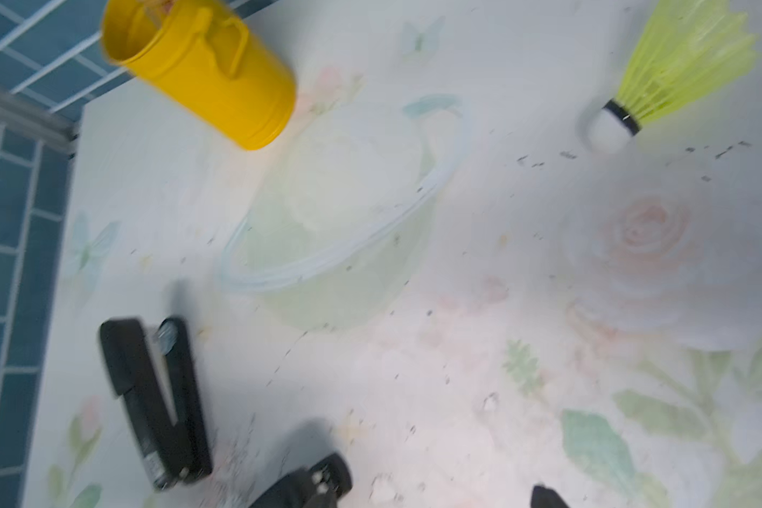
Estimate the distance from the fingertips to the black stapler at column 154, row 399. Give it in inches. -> 12.7
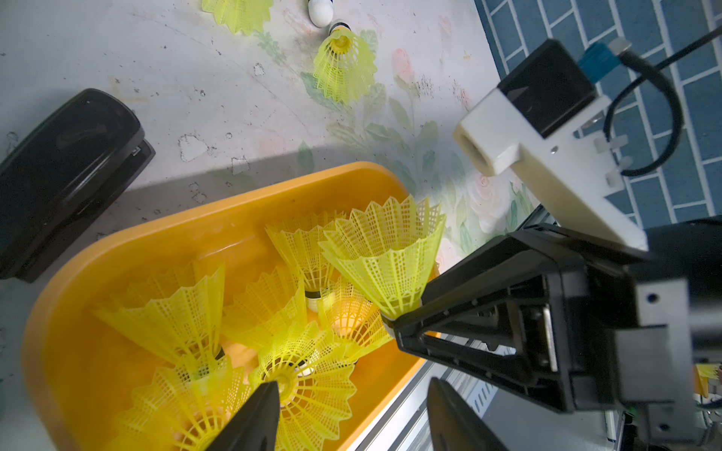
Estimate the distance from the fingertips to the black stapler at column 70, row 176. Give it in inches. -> 6.8
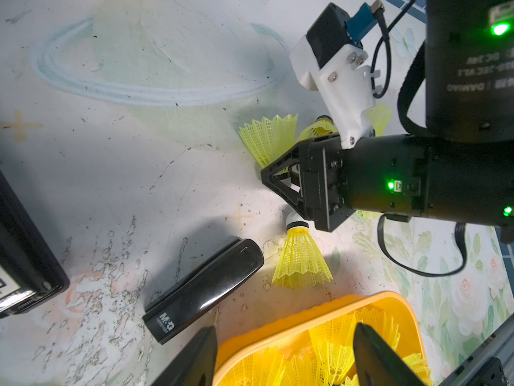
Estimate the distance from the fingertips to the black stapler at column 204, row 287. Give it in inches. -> 3.9
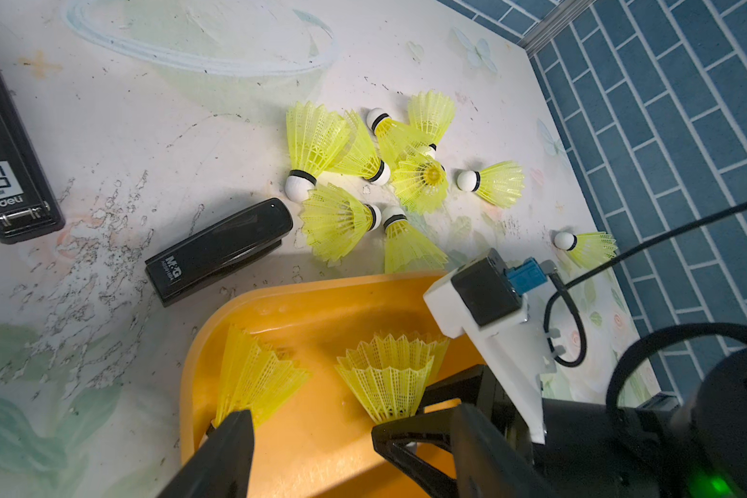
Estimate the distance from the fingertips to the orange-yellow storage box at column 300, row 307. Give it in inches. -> 5.8
